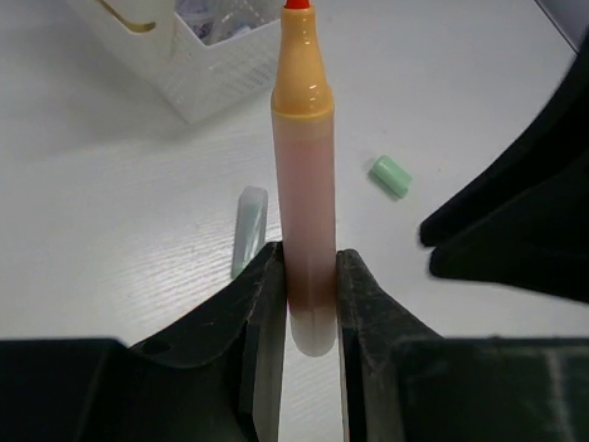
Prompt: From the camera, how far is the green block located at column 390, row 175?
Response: 48.3 centimetres

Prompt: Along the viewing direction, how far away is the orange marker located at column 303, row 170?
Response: 11.2 centimetres

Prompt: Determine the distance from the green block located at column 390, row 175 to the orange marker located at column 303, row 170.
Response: 38.4 centimetres

